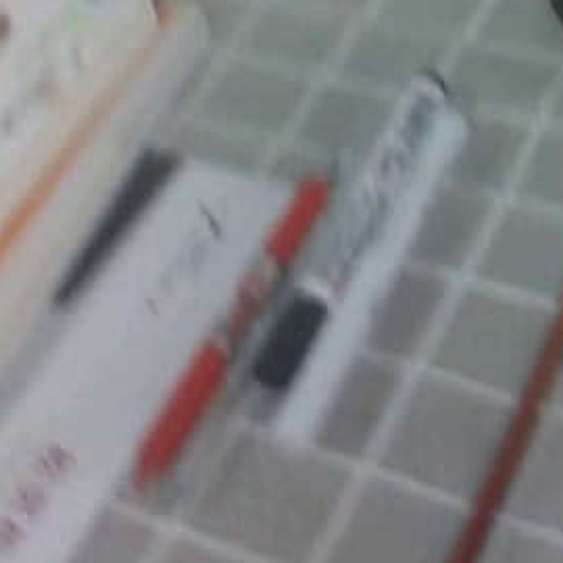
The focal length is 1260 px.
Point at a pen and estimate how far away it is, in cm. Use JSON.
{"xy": [199, 388], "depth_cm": 41.8}
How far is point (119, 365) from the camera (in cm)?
44.0
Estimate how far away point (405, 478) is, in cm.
39.7
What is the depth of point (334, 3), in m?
0.57
